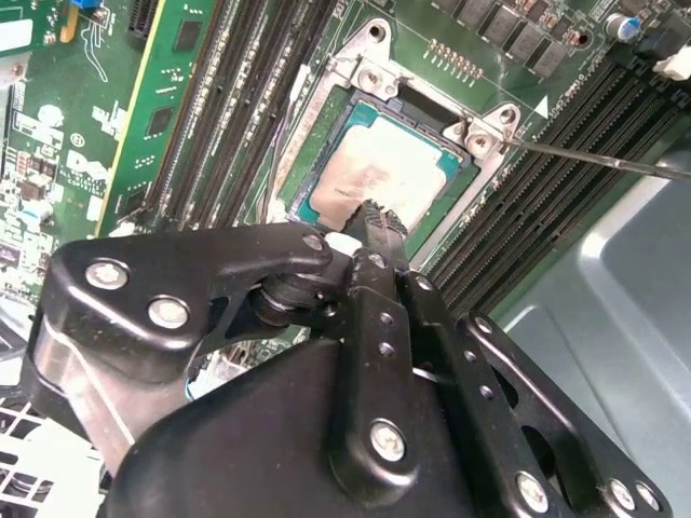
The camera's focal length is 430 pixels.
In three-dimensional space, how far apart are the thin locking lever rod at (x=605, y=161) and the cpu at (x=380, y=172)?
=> 7.3 centimeters
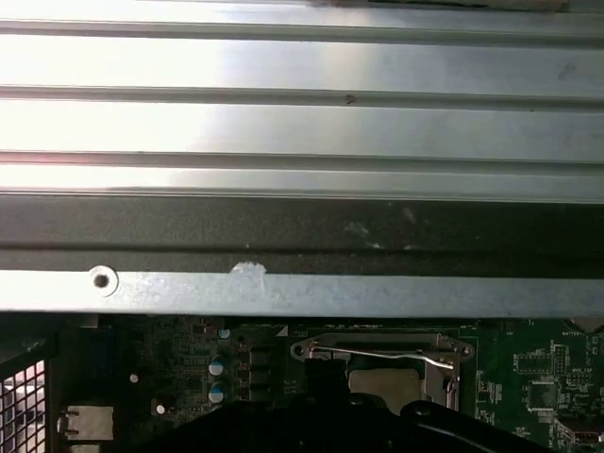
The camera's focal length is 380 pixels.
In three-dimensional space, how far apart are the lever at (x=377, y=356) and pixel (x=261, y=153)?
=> 13.6 centimeters
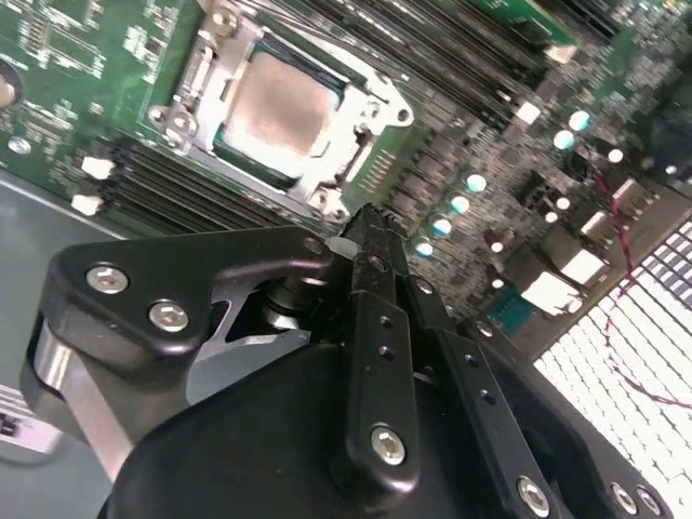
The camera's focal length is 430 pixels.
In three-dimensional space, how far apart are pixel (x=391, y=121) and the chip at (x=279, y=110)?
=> 4.9 centimeters
